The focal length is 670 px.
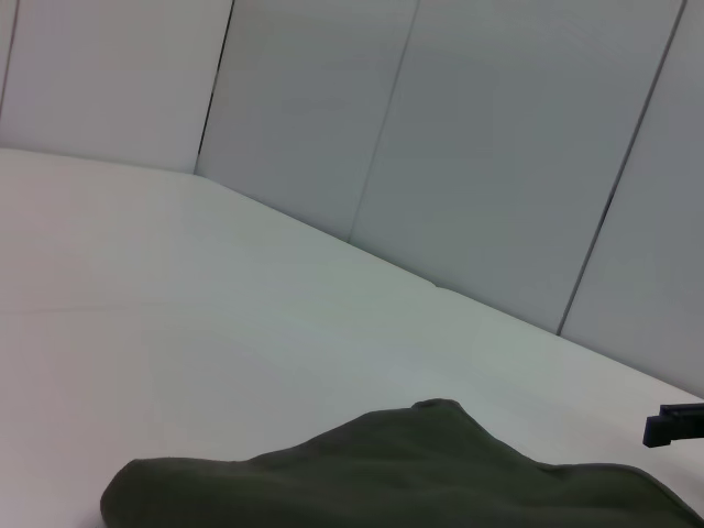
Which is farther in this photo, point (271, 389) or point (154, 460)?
point (271, 389)

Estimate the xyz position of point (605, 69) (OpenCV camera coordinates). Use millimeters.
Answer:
(330, -252, 857)

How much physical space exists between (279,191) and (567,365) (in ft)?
1.987

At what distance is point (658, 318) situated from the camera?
32.74 inches

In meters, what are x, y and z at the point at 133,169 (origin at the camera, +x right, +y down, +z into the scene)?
(-0.362, -0.169, 1.156)

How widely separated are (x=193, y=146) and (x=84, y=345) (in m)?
0.863

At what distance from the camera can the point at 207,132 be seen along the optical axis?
4.188ft

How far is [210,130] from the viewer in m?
1.273

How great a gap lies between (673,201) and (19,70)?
0.920 m

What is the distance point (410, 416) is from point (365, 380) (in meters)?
0.079

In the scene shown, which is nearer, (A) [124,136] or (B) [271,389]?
(B) [271,389]

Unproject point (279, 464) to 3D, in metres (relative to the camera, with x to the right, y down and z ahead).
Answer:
(-0.036, 0.111, 0.380)

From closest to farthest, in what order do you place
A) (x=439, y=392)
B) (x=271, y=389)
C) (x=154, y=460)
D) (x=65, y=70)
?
(x=154, y=460) → (x=271, y=389) → (x=439, y=392) → (x=65, y=70)

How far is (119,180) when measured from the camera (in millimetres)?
1034

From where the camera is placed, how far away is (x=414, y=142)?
3.356ft

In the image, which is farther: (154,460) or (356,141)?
(356,141)

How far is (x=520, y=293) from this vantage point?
36.68 inches

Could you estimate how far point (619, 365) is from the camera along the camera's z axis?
33.12 inches

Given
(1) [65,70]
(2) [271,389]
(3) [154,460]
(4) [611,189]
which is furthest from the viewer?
(1) [65,70]

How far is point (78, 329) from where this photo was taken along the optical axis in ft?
1.596

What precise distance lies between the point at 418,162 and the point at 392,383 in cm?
53.3

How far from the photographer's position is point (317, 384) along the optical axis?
0.511 meters

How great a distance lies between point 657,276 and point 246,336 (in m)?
0.538
